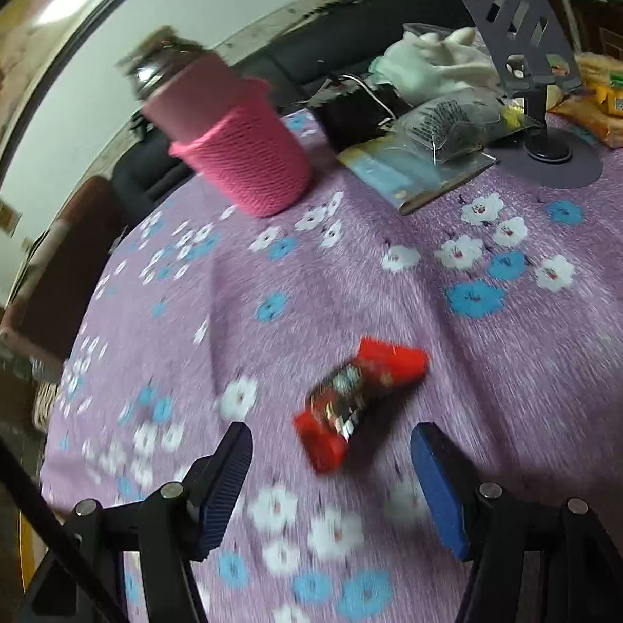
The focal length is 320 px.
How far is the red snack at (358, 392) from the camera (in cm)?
13.1
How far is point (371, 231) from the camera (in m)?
0.17
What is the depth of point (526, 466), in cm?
9.4
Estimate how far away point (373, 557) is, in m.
0.11
